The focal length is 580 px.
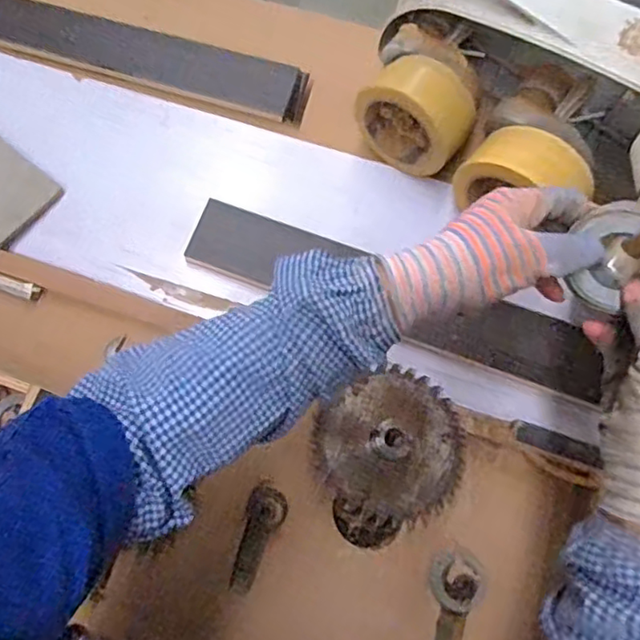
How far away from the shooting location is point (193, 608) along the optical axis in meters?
0.54

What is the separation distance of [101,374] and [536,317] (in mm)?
427

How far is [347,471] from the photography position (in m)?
0.57

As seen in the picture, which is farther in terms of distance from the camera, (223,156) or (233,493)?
(223,156)

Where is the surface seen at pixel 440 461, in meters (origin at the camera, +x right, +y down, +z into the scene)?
(0.106, 0.124, 0.571)

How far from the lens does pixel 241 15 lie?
1.17m

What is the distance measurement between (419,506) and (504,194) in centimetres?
32.0

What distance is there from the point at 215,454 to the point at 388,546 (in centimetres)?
28.6

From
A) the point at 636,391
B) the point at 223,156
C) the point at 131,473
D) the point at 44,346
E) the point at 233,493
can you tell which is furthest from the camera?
the point at 223,156

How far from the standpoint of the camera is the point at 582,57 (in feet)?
1.68

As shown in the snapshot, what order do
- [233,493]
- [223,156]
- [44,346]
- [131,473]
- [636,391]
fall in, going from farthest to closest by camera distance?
[223,156] > [44,346] > [233,493] > [636,391] > [131,473]

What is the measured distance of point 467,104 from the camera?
1.876ft

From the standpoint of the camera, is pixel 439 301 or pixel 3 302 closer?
pixel 439 301

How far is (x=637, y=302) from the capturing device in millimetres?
364

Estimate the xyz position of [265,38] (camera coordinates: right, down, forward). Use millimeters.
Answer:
(-119, -606, 1176)

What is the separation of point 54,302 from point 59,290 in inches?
0.59

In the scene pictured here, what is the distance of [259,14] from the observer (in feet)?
3.79

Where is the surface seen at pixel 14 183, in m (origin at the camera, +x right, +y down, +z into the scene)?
(-0.330, -0.148, 0.583)

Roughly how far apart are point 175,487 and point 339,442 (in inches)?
10.44

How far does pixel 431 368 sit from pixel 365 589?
0.21 metres

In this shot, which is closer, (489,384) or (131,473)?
(131,473)

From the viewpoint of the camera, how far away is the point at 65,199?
617 mm

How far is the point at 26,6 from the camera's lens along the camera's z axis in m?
0.74
